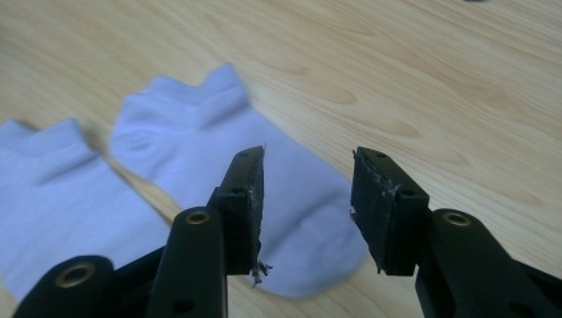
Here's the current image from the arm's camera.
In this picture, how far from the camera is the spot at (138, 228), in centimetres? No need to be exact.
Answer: Looks like 17 centimetres.
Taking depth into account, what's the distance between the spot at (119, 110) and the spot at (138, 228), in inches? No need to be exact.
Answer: Approximately 3 inches.
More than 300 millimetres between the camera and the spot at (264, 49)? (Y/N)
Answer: N
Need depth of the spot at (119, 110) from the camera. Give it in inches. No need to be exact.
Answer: The camera is 8 inches from the spot at (119, 110).
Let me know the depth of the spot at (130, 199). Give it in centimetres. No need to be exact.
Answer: 18 centimetres from the camera.
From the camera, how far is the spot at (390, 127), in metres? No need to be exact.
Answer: It's 0.20 metres away.
